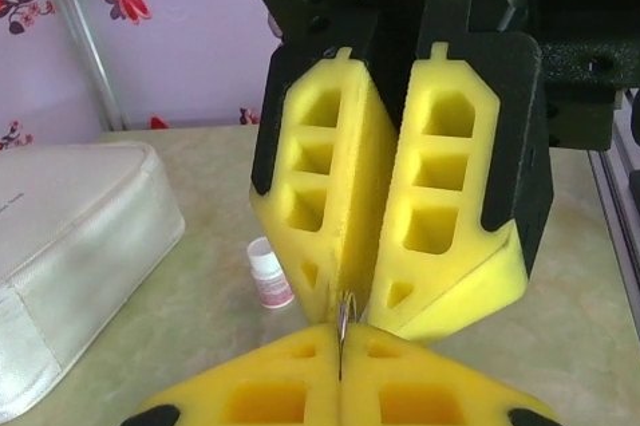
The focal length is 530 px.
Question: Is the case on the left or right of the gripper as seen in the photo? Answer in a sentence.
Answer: I'd say left.

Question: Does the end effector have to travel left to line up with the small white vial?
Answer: Yes.

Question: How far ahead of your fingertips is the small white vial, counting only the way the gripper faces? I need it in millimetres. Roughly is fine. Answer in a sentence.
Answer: I'd say 231 mm.

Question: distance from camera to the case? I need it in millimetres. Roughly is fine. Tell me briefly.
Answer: 383 mm, roughly.

